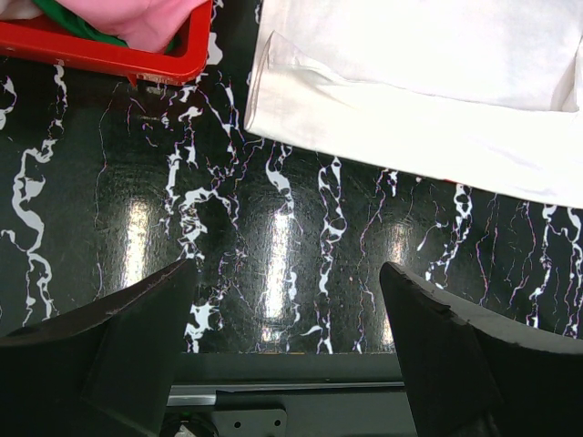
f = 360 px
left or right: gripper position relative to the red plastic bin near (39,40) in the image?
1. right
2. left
1
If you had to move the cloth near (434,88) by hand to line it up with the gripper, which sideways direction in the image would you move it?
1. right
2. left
2
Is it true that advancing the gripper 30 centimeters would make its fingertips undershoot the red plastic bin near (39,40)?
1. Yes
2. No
2
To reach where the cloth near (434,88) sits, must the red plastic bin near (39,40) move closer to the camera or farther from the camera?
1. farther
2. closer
1
